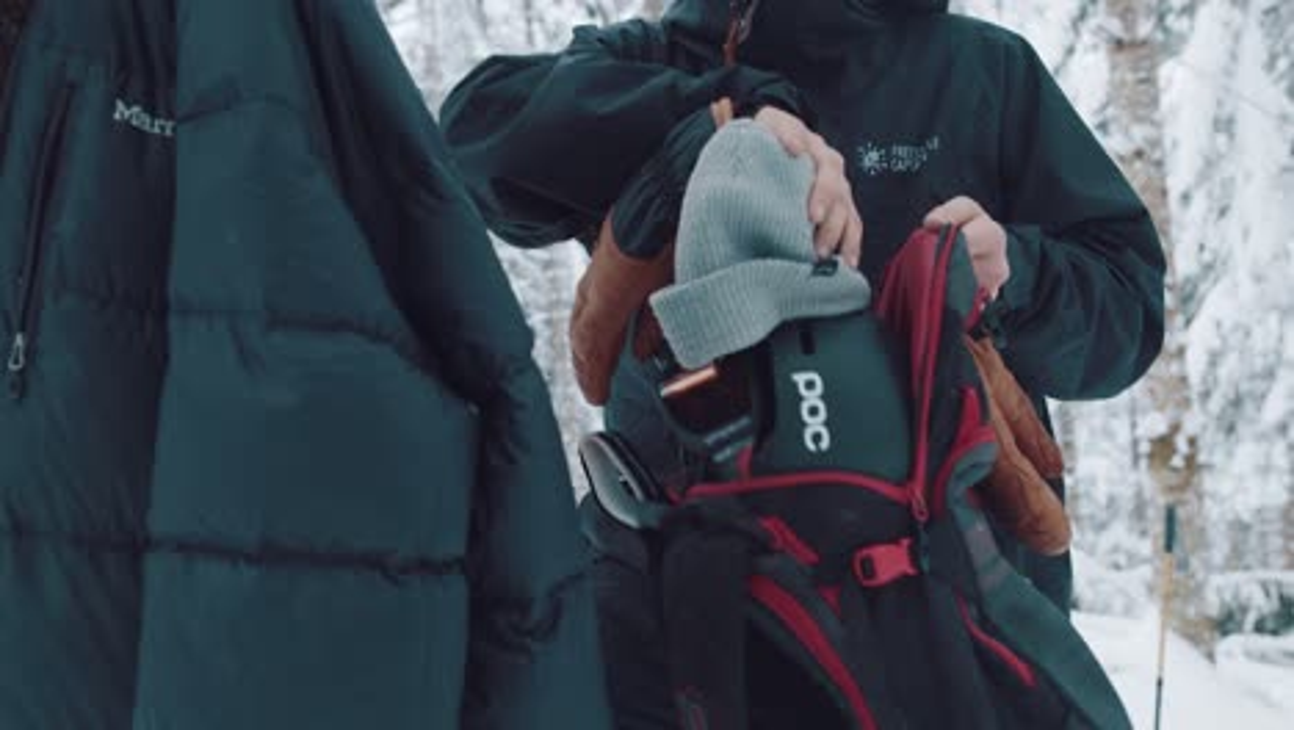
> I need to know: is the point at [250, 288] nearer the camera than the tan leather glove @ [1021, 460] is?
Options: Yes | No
Yes
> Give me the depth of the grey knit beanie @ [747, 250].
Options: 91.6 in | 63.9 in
63.9 in
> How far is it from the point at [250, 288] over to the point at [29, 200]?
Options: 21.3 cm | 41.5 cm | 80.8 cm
21.3 cm
